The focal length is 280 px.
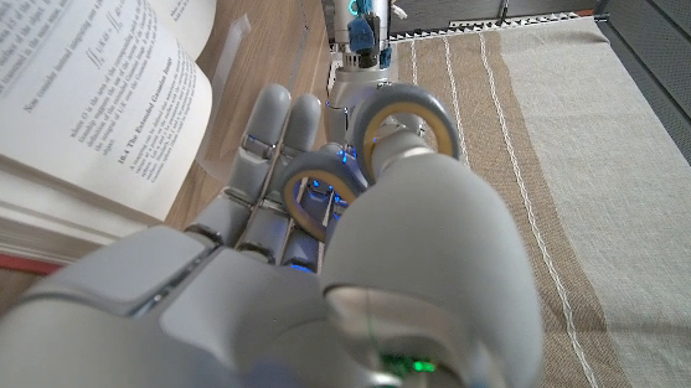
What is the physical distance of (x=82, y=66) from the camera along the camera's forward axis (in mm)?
135

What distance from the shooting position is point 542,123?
0.720m

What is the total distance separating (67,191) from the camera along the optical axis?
14.3cm

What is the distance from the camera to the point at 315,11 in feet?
2.493

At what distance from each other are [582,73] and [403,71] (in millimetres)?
492

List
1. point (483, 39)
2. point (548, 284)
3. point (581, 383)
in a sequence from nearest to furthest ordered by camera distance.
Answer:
point (581, 383) → point (548, 284) → point (483, 39)

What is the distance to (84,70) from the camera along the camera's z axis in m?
0.137

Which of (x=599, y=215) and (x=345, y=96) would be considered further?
(x=599, y=215)

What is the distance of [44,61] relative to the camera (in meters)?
0.121

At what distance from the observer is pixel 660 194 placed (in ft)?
1.899

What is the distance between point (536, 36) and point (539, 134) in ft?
1.335

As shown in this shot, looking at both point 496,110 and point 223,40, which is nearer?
point 223,40

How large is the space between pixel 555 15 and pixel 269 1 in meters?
2.241

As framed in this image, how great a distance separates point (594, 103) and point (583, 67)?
0.139 metres

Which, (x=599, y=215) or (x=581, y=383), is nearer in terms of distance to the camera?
(x=581, y=383)

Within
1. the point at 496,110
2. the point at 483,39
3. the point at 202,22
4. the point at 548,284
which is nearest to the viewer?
the point at 202,22

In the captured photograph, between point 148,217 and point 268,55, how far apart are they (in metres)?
0.356

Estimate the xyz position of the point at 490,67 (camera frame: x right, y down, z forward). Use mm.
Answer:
(445, -358, 863)

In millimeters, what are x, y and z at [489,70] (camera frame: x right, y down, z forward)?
(439, -349, 858)

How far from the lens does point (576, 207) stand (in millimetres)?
593

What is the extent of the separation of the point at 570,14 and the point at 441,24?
2.662 ft

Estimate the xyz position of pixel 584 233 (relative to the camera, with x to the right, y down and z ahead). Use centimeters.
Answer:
(48.2, 7.4, 56.1)

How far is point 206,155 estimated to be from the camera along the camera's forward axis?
29.9 centimetres
